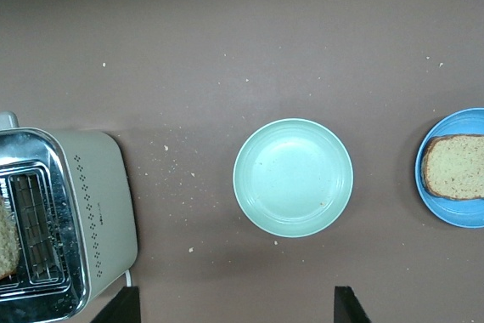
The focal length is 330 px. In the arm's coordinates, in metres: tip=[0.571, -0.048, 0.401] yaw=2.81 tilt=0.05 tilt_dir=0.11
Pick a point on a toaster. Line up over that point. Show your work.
Toaster: pixel (61, 182)
Spot straight below the gripper: (265, 178)
Gap right in the picture ≈ -0.242 m
Gap up in the picture ≈ 0.022 m
Picture right, in the arm's axes = (cos(yaw), sin(yaw)) = (cos(2.81), sin(2.81)) = (-0.946, 0.326)
Picture up, in the arm's axes = (-sin(yaw), cos(yaw)) = (-0.326, -0.946)
Move = gap right × picture right + gap up × picture up = -0.242 × (-0.946, 0.326) + 0.022 × (-0.326, -0.946) = (0.222, -0.100) m
Target = tip + move = (0.571, -0.048) + (0.222, -0.100) = (0.793, -0.148) m
Length of the move = √(0.222² + (-0.100)²) = 0.243 m
Lined up already (within 0.02 m)? 0.243 ≥ 0.02, so no
